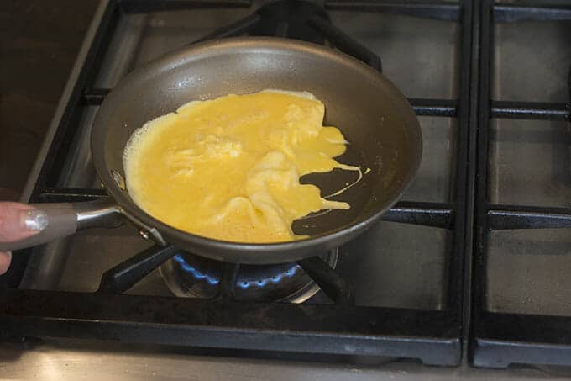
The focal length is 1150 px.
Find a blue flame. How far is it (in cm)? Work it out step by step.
Location: (240, 283)
Endpoints: (181, 267), (292, 276)
Apparent size = √((292 − 181)² + (276 − 267)²) = 111 px
Physical size ≈ 8.4 cm
Depth = focal length × physical size ÷ apparent size = 1150 × 8.4 ÷ 111 = 87.0 cm
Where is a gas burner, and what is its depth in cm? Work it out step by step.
Location: (248, 279)
Endpoints: (162, 276), (333, 267)
Apparent size = √((333 − 162)² + (276 − 267)²) = 171 px
Physical size ≈ 12.9 cm
Depth = focal length × physical size ÷ apparent size = 1150 × 12.9 ÷ 171 = 86.8 cm
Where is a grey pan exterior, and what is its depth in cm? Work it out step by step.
Location: (255, 72)
Endpoints: (99, 110), (419, 153)
Apparent size = √((419 − 99)² + (153 − 110)²) = 323 px
Physical size ≈ 26.2 cm
Depth = focal length × physical size ÷ apparent size = 1150 × 26.2 ÷ 323 = 93.3 cm
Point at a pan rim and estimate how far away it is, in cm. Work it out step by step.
Location: (251, 47)
Endpoints: (92, 140), (420, 138)
Apparent size = √((420 − 92)² + (140 − 138)²) = 328 px
Physical size ≈ 25.9 cm
Depth = focal length × physical size ÷ apparent size = 1150 × 25.9 ÷ 328 = 90.8 cm
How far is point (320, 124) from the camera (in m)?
0.946
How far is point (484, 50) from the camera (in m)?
1.000
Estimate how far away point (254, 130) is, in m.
0.940
